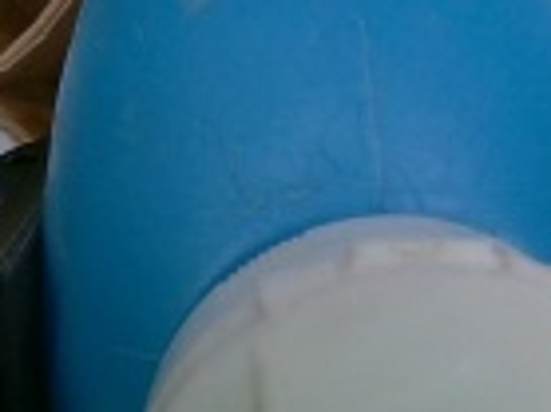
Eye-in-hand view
[request] How much distance separates the camera from the bottle @ (338, 101) in inches? Round it.
[reply] around 3in
[request] What depth would a depth sensor at the camera report for the point at (85, 271) in inches? Round it.
[reply] around 3in
[request] What distance is the point at (323, 124) from the camera at in inches? Round it.
[reply] around 3in
[request] Please report the distance between the lens and the point at (414, 192). In inches, please. Round it.
[reply] around 3in
